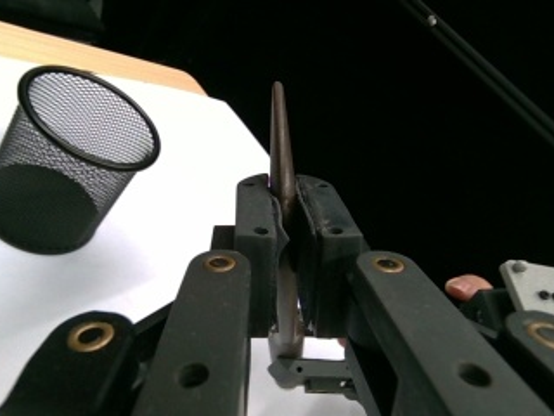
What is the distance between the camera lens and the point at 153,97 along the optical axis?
495mm

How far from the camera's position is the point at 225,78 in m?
1.439

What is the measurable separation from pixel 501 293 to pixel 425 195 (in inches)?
38.95

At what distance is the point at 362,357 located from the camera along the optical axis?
0.075 meters

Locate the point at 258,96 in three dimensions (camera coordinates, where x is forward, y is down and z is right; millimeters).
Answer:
(1376, -409, -68)

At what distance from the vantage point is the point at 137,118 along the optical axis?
27.1cm

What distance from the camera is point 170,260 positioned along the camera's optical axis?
33.6 centimetres

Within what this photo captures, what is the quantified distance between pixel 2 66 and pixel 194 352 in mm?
413

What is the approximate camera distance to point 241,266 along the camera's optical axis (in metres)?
0.075

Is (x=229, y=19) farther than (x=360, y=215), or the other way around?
(x=229, y=19)

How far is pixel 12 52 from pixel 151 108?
0.516ft

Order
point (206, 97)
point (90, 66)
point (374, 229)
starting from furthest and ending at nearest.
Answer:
point (374, 229) > point (206, 97) > point (90, 66)

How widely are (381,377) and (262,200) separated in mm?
52

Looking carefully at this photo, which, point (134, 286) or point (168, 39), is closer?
point (134, 286)

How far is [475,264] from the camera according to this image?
1089mm

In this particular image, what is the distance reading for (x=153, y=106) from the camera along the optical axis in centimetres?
48.3

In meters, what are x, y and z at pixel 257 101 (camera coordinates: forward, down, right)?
(1.381, -0.391, -0.075)

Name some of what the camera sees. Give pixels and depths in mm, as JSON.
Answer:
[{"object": "comb", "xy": [283, 156], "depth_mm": 105}]
